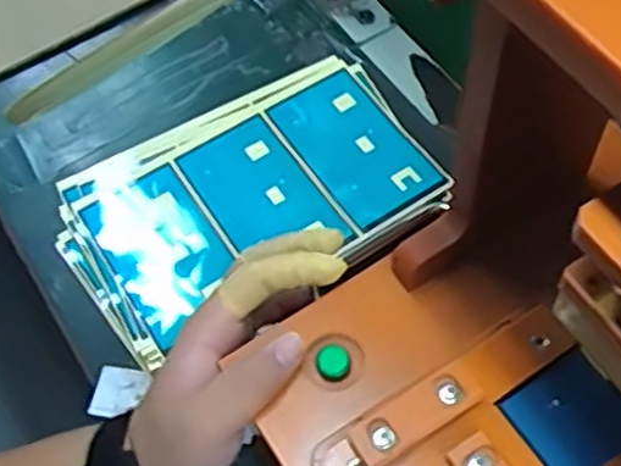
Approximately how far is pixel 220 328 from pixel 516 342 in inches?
5.70

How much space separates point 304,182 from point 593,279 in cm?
34.1

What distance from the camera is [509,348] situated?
0.368m

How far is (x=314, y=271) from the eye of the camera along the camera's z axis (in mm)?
416

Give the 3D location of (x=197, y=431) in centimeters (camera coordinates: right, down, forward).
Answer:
(-5.3, 9.2, 38.2)

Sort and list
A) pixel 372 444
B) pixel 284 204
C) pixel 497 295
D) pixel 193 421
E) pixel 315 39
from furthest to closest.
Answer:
1. pixel 315 39
2. pixel 284 204
3. pixel 497 295
4. pixel 193 421
5. pixel 372 444

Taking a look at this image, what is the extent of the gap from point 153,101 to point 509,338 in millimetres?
386

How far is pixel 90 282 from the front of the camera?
1.845 feet

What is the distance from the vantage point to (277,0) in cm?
69.2

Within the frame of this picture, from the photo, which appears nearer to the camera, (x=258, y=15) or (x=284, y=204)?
(x=284, y=204)

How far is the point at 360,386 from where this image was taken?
1.319 feet

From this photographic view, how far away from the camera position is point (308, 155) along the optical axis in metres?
0.585

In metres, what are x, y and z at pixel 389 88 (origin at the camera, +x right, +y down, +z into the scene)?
(0.064, -0.116, 0.654)

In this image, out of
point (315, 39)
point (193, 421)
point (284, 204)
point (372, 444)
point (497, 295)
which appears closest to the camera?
point (372, 444)

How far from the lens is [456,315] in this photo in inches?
16.45

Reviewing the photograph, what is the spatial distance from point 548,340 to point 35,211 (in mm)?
391

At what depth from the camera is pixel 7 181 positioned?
619 millimetres

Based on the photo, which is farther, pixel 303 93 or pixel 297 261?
pixel 303 93

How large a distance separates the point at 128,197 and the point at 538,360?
323mm

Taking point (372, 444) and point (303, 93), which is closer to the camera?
point (372, 444)

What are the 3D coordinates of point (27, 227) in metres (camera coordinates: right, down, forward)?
(-0.203, -0.004, 0.592)

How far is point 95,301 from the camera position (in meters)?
0.547
